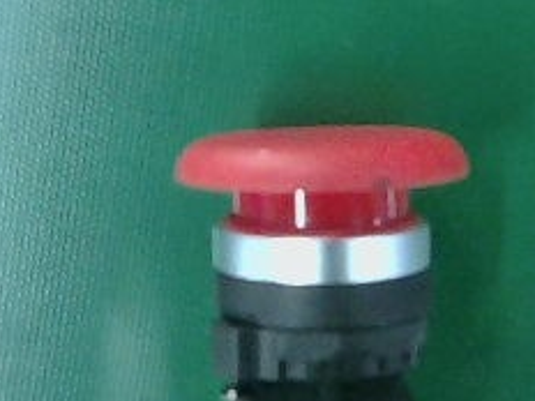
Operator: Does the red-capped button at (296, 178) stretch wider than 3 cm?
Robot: no
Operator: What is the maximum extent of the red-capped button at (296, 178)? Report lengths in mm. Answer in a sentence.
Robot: The longest side of the red-capped button at (296, 178) is approximately 40 mm.
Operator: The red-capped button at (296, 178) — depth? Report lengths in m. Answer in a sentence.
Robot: From the lens, the red-capped button at (296, 178) is about 0.144 m away.
